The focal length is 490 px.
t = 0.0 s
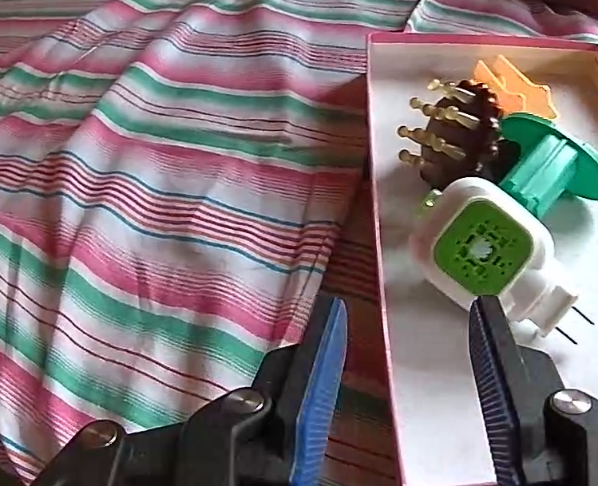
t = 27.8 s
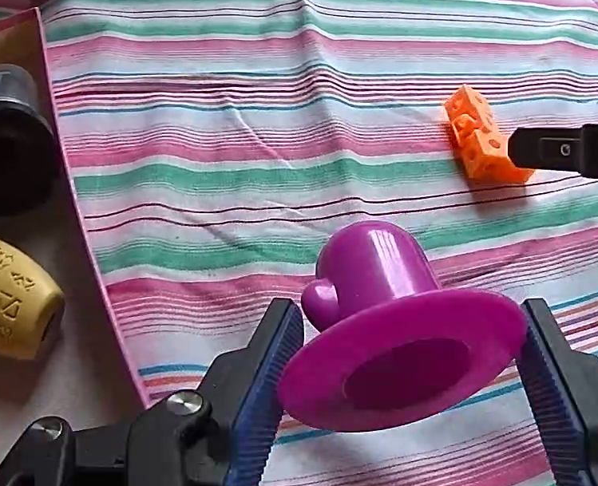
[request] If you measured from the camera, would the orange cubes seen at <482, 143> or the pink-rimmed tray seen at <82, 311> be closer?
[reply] The pink-rimmed tray
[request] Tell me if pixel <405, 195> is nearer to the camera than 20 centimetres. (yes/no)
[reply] No
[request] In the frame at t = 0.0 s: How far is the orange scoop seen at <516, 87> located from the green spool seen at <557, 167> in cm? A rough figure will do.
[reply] About 9 centimetres
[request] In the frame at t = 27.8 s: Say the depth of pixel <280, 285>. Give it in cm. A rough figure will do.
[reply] About 21 centimetres
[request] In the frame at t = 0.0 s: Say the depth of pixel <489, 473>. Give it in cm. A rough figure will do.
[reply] About 17 centimetres
